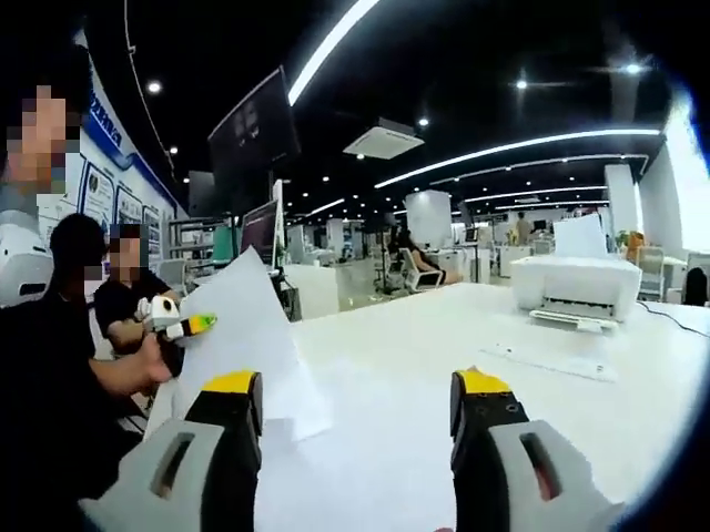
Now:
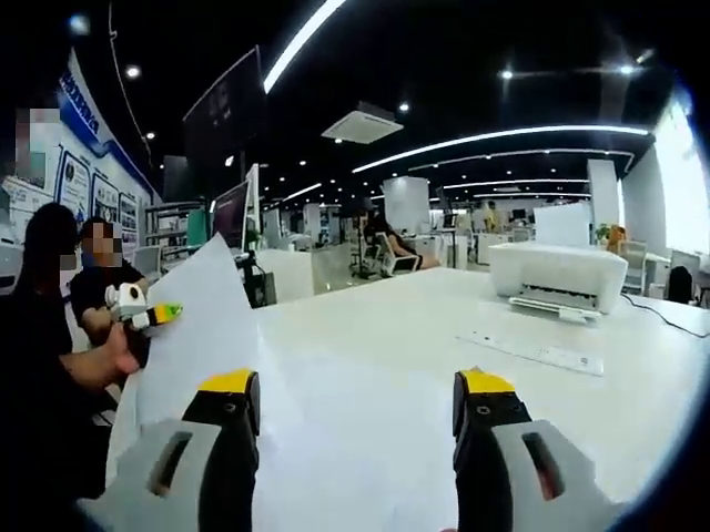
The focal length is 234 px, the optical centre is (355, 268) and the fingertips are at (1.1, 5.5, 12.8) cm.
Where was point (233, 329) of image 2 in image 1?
[268, 341]
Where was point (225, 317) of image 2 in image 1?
[260, 329]
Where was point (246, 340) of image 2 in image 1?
[280, 351]
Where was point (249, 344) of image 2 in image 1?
[282, 355]
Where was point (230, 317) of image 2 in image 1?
[264, 329]
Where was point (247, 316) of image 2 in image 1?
[283, 328]
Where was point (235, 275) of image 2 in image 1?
[271, 290]
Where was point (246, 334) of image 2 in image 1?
[280, 345]
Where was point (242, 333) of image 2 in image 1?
[276, 344]
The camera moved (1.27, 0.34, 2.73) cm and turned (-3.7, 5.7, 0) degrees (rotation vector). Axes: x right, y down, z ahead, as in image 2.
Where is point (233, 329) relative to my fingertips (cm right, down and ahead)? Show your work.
Match in image 1: (268, 341)
Lens distortion: too large to triangulate
Estimated depth ≈ 28.4 cm
Right of the camera ≈ -16.9 cm
Down from the camera ≈ 8.4 cm
From the fingertips = (right, down, depth) - fingertips = (-16.9, 8.4, 28.4) - (1.1, 5.5, 12.8) = (-18.0, 2.9, 15.6) cm
Between the fingers? no
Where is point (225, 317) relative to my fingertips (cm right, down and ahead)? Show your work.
Match in image 1: (260, 329)
Lens distortion: too large to triangulate
Estimated depth ≈ 28.6 cm
Right of the camera ≈ -18.2 cm
Down from the camera ≈ 6.8 cm
From the fingertips = (right, down, depth) - fingertips = (-18.2, 6.8, 28.6) - (1.1, 5.5, 12.8) = (-19.3, 1.3, 15.8) cm
Between the fingers? no
